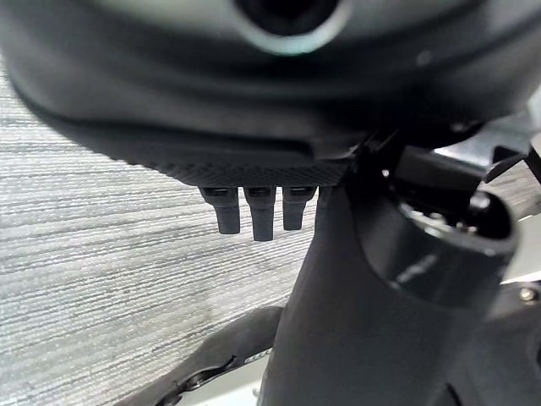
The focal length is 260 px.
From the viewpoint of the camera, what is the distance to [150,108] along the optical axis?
5.5 cm

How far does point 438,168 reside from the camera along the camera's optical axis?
5.6 centimetres

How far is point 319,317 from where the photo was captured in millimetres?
79

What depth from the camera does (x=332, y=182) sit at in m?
0.080

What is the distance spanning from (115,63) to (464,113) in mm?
69

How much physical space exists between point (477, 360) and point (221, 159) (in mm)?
116

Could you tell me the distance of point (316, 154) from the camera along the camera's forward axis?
0.067 m

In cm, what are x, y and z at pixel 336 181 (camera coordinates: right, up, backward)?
(1.7, 1.0, -7.9)

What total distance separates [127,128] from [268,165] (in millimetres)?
35

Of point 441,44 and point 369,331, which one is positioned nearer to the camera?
point 441,44

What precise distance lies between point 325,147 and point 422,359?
6.0cm

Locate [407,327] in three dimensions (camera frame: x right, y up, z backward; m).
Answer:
(0.031, -0.028, -0.062)

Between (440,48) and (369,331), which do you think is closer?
(440,48)

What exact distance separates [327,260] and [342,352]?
0.093 feet

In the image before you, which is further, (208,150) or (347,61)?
(208,150)

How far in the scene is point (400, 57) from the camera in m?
0.045

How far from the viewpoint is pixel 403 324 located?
0.062 metres

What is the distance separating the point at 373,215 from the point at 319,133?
0.90 inches

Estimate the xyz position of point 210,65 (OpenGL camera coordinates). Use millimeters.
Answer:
(-13, 27, -47)

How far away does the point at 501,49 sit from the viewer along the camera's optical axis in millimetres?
44

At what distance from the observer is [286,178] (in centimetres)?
8.1
